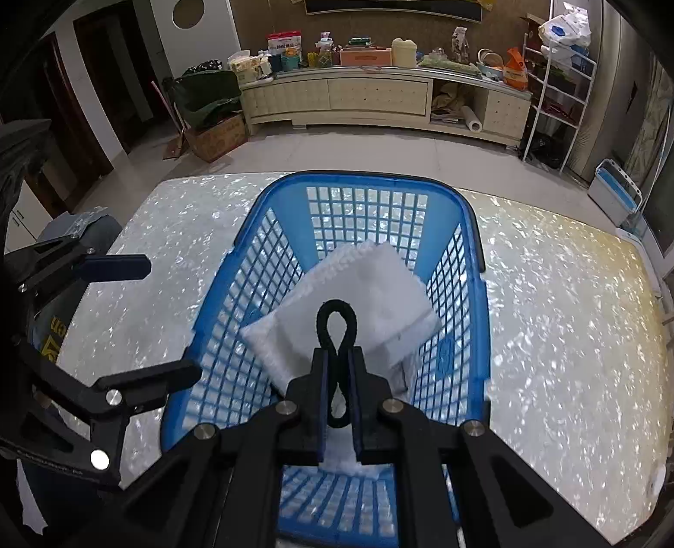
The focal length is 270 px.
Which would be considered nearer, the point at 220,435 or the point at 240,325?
the point at 220,435

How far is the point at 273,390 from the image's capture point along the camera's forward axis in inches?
8.51

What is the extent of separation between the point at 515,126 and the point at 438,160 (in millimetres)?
592

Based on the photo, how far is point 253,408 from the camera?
184mm

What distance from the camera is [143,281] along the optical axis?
0.337 metres

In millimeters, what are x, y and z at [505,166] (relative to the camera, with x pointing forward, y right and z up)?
(1143, 910, 597)

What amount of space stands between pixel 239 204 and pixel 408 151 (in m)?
1.105

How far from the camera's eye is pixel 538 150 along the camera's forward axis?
1.129 m

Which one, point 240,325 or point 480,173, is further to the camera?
point 480,173

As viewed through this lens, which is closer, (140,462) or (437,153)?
(140,462)

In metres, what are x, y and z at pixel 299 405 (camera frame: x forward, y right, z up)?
(0.076, -0.012, -0.041)

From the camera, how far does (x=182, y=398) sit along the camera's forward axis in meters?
0.115

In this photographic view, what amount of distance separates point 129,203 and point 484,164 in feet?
7.137

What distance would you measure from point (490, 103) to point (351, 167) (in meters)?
0.885

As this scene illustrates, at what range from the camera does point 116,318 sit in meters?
0.301

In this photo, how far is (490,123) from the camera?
3.734ft

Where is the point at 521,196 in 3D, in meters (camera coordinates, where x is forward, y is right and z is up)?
(1.009, 0.884, 0.382)

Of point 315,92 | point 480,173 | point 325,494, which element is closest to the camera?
point 325,494

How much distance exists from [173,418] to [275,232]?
159 millimetres

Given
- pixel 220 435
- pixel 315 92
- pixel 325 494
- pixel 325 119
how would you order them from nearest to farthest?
pixel 220 435
pixel 325 494
pixel 315 92
pixel 325 119

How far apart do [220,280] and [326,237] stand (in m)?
0.128

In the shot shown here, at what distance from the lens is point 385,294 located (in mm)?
152

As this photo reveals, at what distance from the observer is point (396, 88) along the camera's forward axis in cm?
113.1
